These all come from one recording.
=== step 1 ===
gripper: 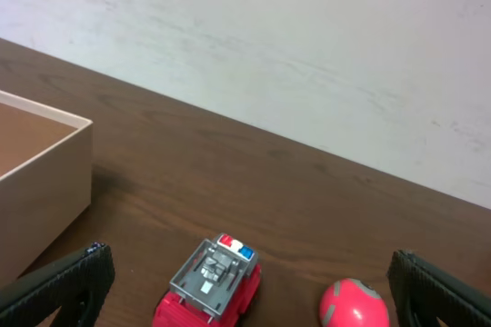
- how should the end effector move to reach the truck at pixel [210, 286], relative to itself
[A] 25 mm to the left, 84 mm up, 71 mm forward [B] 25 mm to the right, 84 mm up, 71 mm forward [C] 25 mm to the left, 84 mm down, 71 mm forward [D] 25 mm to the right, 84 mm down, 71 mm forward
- [C]
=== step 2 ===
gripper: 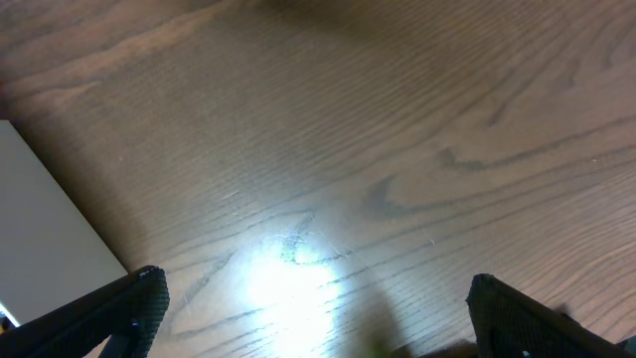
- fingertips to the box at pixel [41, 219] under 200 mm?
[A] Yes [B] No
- [B]
